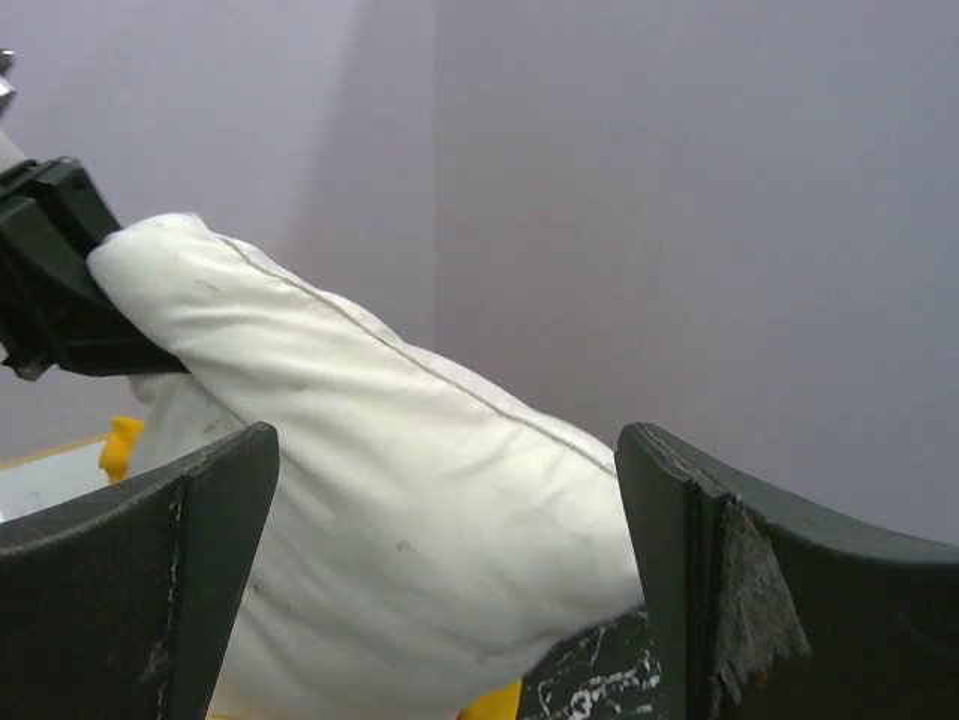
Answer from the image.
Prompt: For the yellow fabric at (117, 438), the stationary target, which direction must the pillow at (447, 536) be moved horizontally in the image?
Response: left

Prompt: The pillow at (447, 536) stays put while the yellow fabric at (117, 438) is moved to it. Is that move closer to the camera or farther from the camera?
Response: closer

